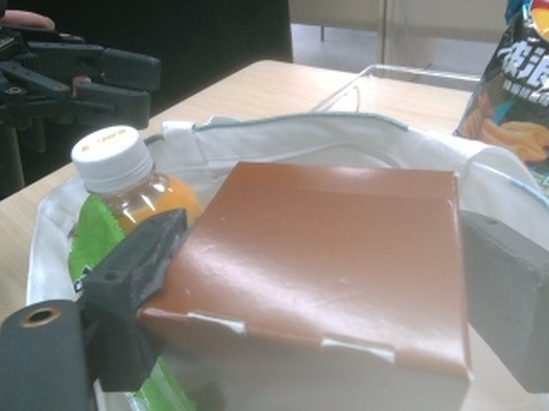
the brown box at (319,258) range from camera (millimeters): 75
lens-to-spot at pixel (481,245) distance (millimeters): 82
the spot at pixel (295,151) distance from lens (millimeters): 220
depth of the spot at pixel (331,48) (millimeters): 2383
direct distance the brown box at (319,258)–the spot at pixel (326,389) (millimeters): 24
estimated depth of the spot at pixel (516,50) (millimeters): 252
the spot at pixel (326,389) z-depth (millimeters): 66
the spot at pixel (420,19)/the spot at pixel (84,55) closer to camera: spot at pixel (84,55)
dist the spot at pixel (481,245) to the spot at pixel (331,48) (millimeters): 2536
